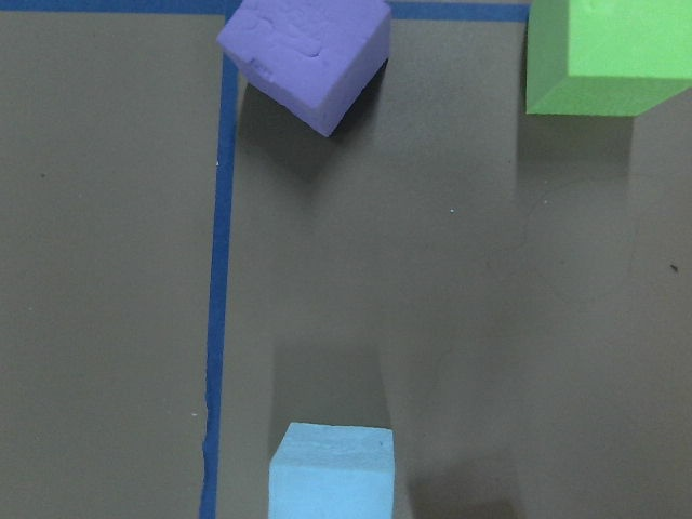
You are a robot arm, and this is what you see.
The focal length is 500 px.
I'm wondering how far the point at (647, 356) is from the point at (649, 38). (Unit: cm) approximately 16.3cm
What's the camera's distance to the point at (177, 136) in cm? approximately 28.5cm
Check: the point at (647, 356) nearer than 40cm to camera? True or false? true
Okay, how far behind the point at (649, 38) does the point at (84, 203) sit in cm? approximately 7.5cm
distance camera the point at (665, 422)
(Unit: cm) approximately 27.2cm
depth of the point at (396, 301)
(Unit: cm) approximately 27.9cm
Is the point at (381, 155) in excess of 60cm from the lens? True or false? false
